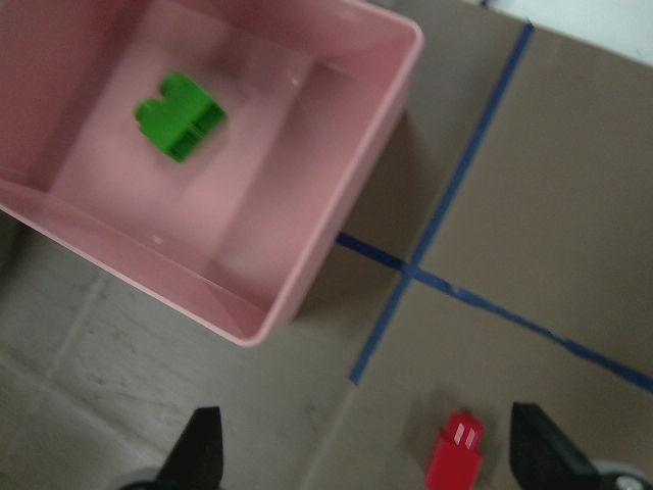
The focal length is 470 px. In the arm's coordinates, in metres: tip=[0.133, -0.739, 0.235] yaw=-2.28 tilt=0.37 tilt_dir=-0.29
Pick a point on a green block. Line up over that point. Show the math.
Green block: at (178, 121)
Spot straight below the gripper: (392, 379)
Error right in the picture ~ -0.167 m
Error up in the picture ~ 0.216 m
Picture right, in the arm's axes = (cos(yaw), sin(yaw)) = (cos(-2.28), sin(-2.28)) = (-0.651, -0.759)
Picture up, in the arm's axes = (-sin(yaw), cos(yaw)) = (0.759, -0.651)
Move = error right * picture right + error up * picture up = -0.167 * (-0.651, -0.759) + 0.216 * (0.759, -0.651) = (0.273, -0.014) m
Target = tip + move = (0.133, -0.739) + (0.273, -0.014) = (0.406, -0.753) m
Length of the move = sqrt(0.273**2 + (-0.014)**2) = 0.273 m
Already lined up (within 0.02 m)? 0.273 >= 0.02, so no
